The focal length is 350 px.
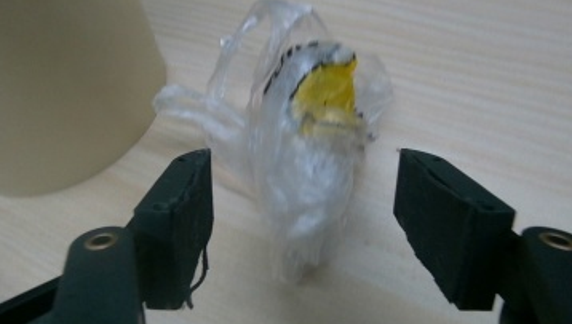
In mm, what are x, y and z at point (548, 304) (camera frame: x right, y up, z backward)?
(40, -22, -55)

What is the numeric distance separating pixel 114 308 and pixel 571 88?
24.8 cm

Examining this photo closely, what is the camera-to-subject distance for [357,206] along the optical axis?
6.74 inches

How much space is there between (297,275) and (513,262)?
9.8cm

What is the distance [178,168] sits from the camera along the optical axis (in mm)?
86

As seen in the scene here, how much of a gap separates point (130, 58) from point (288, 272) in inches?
5.04

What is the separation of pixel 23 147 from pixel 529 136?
24.8 centimetres

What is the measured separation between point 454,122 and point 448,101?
0.047 feet

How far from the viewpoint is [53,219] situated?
0.565 feet

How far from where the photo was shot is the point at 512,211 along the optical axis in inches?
2.74

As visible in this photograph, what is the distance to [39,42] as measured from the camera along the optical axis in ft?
0.406

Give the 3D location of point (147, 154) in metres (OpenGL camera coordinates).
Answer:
(-0.077, 0.004, -0.189)

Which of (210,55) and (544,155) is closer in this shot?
(544,155)

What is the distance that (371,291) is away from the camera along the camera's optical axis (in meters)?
0.153

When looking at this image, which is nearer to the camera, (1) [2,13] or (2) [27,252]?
(1) [2,13]

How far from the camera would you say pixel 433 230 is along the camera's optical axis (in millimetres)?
84

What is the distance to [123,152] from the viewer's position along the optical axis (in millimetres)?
189

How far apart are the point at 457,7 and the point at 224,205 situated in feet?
0.676

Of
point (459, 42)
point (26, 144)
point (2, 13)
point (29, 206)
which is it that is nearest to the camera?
point (2, 13)

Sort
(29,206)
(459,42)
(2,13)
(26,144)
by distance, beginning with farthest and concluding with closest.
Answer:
1. (459,42)
2. (29,206)
3. (26,144)
4. (2,13)

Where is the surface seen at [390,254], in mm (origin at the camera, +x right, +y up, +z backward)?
(47, -42, -160)

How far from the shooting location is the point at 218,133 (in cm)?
17.8
